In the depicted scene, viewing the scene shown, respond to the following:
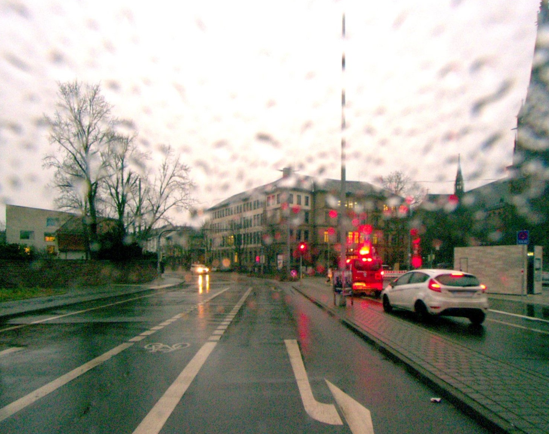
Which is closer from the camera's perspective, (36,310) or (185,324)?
(185,324)

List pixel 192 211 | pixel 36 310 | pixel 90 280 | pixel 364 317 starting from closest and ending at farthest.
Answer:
1. pixel 364 317
2. pixel 36 310
3. pixel 90 280
4. pixel 192 211

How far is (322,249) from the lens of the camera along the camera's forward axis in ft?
246

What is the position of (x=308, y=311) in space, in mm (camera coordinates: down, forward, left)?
(3462, 12125, -1261)

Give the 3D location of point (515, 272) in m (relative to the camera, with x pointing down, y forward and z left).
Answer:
(3.13, 18.85, -13.17)

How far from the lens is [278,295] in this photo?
1941 centimetres

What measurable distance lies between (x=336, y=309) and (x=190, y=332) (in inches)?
211

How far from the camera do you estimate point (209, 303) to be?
16075 millimetres

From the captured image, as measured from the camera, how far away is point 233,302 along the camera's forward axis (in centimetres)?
1620

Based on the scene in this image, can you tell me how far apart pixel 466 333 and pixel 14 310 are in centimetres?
1573

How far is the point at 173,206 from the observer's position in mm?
37894

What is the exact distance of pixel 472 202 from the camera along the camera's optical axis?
6840 centimetres

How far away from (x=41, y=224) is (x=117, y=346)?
86479 millimetres

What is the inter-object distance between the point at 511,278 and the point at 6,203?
91.1m

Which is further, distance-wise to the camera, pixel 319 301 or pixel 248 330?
pixel 319 301

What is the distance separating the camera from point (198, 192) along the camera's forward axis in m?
36.7

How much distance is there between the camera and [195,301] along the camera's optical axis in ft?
55.5

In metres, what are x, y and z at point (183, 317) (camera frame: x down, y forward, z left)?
(3.56, 11.60, 3.23)

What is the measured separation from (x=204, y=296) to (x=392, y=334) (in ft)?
46.8

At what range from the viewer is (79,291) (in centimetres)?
2246

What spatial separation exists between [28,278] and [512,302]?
32.1 m

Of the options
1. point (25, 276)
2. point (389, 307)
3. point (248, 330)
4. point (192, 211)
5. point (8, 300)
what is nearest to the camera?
point (248, 330)

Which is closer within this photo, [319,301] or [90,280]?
[319,301]
